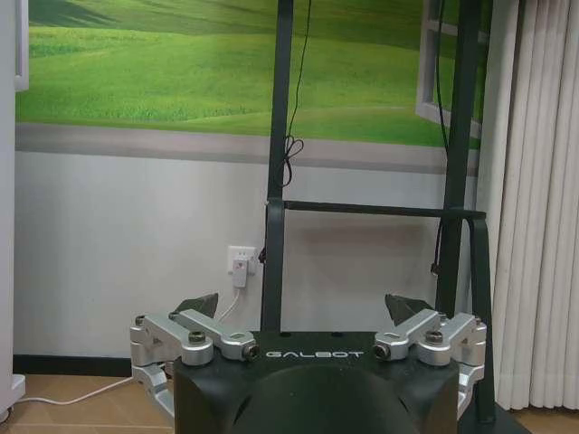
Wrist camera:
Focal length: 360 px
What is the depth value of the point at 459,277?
111.5cm.
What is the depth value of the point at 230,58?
105.4cm.
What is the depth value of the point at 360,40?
106.8cm.
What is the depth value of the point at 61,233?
107.1cm.
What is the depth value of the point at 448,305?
101.9cm.
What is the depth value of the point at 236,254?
109.3cm.
